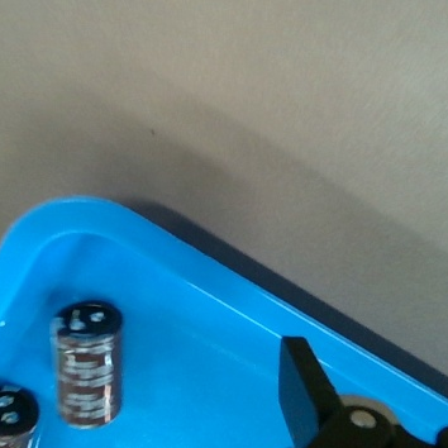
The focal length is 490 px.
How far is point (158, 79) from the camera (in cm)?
18.7
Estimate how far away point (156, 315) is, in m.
0.216
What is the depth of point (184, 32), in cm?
18.0
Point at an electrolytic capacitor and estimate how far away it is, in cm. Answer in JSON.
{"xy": [87, 336], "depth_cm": 19.2}
